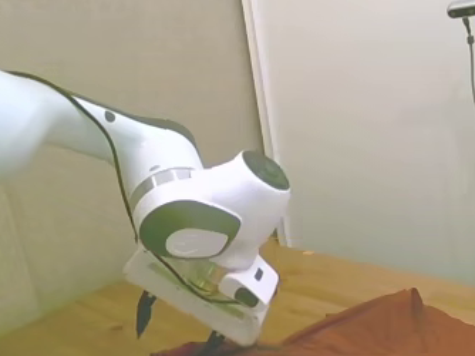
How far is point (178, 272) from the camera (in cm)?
72.9
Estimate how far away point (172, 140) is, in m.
0.659
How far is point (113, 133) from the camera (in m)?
0.629
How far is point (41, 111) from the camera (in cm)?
49.7
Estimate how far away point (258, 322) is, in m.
0.726
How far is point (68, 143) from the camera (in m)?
0.607
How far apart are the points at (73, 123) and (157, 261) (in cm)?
22.6
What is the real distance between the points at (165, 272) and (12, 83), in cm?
33.8
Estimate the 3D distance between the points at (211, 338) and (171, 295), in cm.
8.5
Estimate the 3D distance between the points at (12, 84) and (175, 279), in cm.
34.8
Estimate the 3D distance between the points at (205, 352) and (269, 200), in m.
0.283
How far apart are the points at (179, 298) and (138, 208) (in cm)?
19.0
